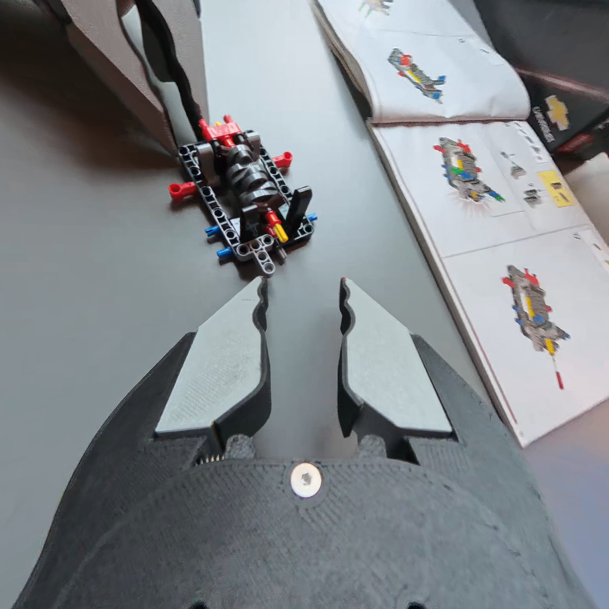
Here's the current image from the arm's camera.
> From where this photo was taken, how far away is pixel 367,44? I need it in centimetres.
24.7 cm.
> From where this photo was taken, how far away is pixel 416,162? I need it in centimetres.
21.6 cm.
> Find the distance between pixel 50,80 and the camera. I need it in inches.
6.6 in.
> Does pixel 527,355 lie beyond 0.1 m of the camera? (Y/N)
Y.
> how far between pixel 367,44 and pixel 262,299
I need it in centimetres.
29.4 cm.
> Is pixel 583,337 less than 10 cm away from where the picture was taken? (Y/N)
N.
